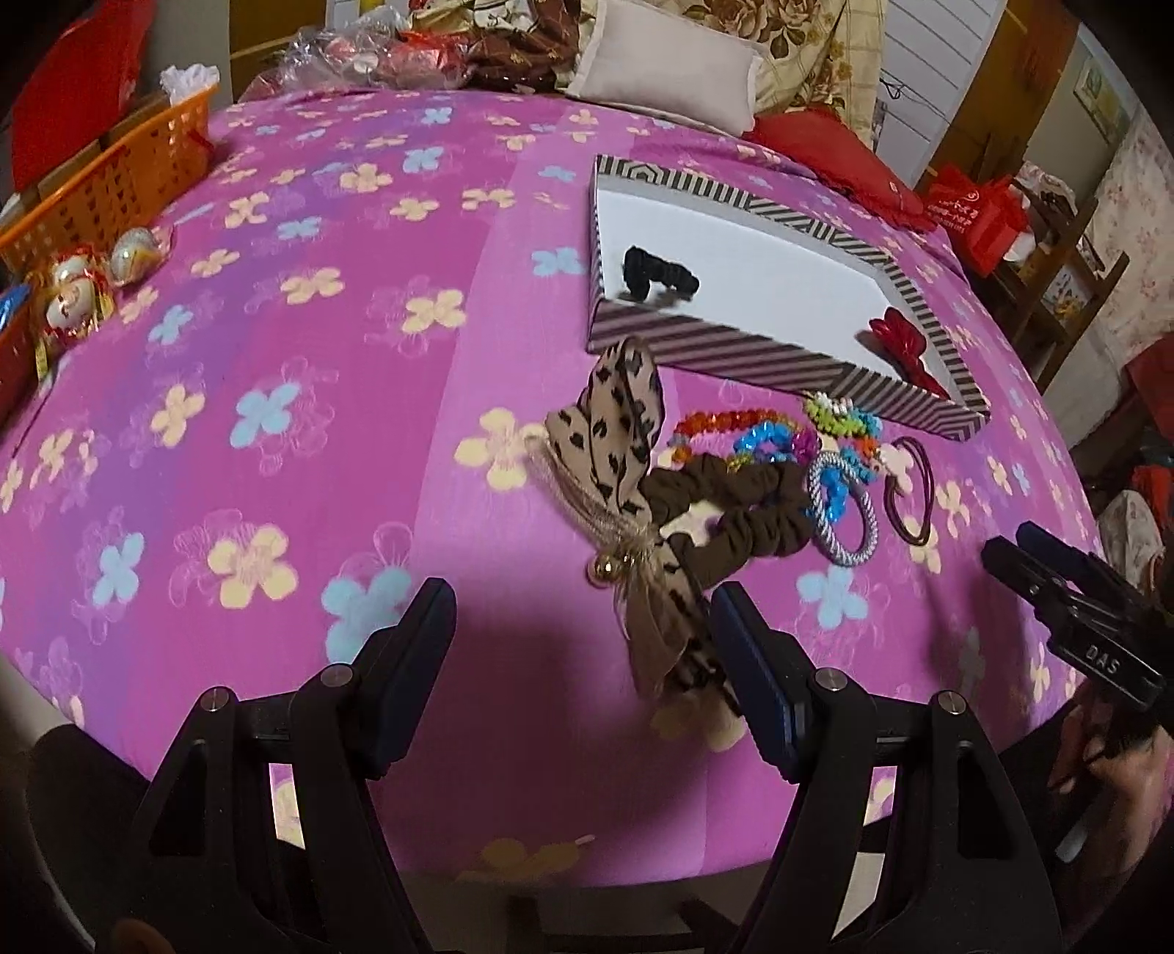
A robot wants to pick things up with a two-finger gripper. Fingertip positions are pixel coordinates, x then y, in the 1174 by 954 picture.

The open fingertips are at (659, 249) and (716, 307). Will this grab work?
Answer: No

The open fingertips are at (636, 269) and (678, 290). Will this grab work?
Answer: No

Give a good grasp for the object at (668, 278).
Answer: [[605, 261], [709, 299]]

